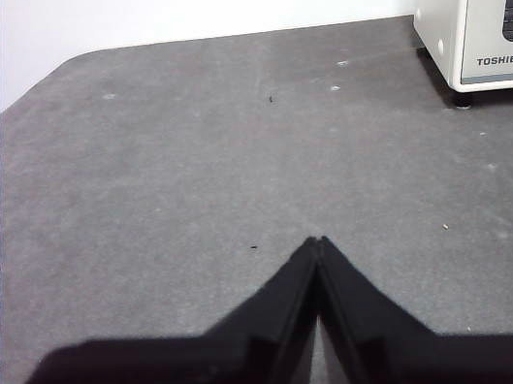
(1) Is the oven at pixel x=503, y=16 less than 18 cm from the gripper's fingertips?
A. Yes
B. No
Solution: B
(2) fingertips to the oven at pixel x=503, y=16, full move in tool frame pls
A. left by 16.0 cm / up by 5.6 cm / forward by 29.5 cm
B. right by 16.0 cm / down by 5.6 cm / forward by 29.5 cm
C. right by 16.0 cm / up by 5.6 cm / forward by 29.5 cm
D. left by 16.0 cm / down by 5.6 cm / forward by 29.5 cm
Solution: C
